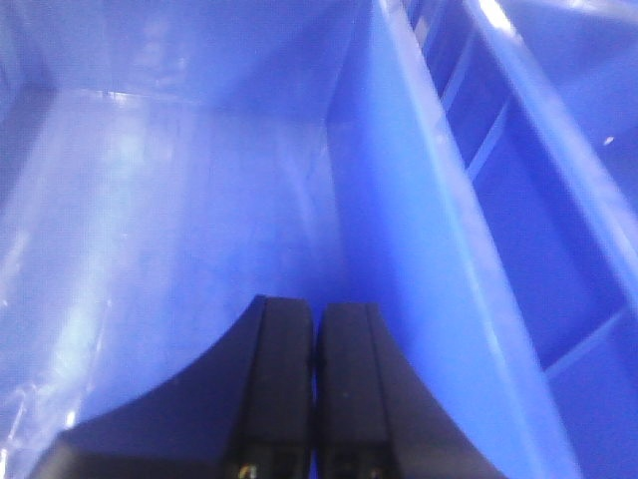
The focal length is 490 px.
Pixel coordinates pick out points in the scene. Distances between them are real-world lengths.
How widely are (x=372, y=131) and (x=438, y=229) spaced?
0.147 metres

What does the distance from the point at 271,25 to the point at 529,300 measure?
32.5 cm

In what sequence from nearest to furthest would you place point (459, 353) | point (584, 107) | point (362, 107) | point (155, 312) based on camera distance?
point (459, 353) → point (155, 312) → point (362, 107) → point (584, 107)

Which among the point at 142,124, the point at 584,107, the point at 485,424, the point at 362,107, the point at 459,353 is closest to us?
the point at 485,424

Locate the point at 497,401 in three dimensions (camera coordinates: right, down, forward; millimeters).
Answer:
(77, 74, 201)

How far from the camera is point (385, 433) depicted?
7.2 centimetres

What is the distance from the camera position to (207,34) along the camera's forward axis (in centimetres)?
46.9

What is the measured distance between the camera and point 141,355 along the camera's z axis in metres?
0.337

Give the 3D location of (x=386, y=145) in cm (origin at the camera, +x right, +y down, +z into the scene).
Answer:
(5.7, -5.2, 35.5)

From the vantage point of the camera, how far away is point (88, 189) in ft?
1.387

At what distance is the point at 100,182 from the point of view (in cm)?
43.1

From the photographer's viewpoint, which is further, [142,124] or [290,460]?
[142,124]

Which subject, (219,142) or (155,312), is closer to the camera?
(155,312)

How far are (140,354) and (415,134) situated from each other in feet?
0.762

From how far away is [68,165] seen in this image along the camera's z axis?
43.7 centimetres

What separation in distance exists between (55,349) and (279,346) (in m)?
0.293

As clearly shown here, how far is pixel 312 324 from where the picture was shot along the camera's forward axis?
100mm

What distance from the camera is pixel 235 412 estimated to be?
0.069m

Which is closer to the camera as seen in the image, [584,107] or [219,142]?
[219,142]

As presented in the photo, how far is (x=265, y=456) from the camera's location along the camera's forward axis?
7.2 centimetres

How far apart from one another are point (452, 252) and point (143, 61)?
0.373 m

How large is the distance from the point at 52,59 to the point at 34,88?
0.116ft

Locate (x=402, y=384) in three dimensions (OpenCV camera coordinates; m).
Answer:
(0.016, 0.028, 0.084)
